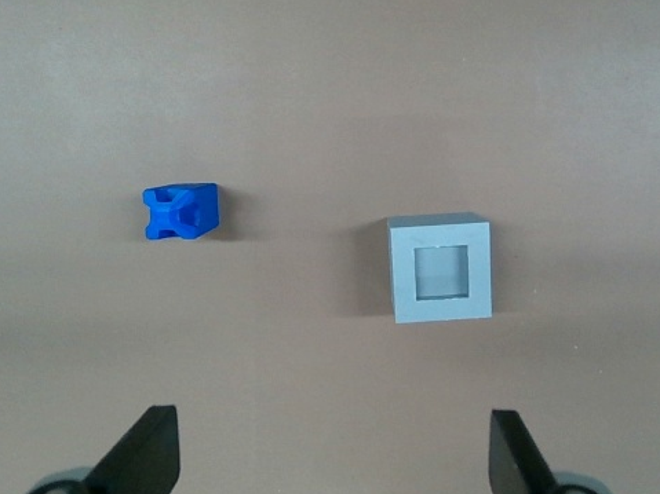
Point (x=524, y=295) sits 0.560 m from the camera.
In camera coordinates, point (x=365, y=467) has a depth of 0.606 m.
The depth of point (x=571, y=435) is 0.587 m.
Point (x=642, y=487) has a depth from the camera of 0.595 m.
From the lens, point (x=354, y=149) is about 0.541 m away.
